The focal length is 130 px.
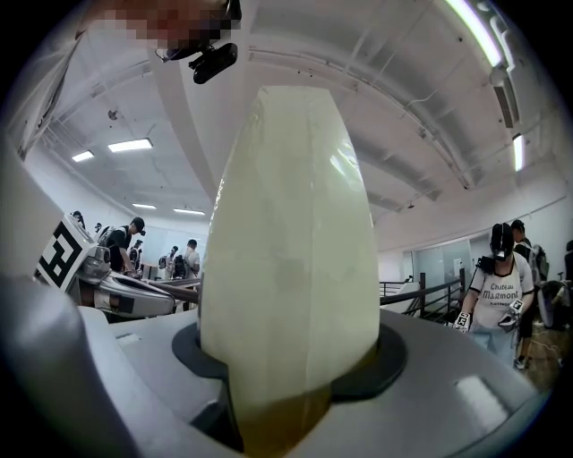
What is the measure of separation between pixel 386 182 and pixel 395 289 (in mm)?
3826

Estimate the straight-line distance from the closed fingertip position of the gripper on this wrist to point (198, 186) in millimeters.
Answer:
5165

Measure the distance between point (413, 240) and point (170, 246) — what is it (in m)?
9.364

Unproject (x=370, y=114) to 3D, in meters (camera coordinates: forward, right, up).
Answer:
(1.589, 1.342, 1.847)

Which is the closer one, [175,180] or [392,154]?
[392,154]

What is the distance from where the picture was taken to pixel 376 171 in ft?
9.221

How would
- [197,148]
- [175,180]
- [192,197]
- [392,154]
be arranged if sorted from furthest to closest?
[192,197], [175,180], [392,154], [197,148]

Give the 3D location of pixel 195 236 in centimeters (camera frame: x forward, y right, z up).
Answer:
(504.2, -383.5, -31.7)

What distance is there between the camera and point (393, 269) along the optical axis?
429.9cm

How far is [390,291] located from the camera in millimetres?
4101

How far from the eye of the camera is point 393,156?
2279 millimetres

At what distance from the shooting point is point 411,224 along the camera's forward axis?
3.817 m

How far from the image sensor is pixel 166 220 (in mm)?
4808

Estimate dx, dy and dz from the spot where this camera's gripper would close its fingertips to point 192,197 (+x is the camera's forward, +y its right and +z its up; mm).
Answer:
(4463, -3695, 1295)

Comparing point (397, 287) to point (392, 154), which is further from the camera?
point (397, 287)

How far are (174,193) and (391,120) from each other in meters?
6.820

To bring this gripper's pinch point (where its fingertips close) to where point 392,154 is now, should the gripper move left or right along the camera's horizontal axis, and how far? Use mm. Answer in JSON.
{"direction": "right", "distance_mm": 2168}

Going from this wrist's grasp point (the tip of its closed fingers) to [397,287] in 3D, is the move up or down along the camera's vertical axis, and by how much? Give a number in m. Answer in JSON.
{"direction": "down", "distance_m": 2.117}

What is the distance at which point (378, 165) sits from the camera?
8.163 feet

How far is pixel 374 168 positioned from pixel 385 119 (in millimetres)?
1157

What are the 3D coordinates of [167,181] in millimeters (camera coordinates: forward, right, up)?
(3610, -4092, 1649)

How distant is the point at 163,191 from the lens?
164.94 inches

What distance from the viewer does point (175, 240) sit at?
4.748 metres

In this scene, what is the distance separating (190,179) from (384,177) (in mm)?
5696

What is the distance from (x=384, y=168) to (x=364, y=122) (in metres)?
1.249

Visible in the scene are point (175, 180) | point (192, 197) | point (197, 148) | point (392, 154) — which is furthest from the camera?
point (192, 197)
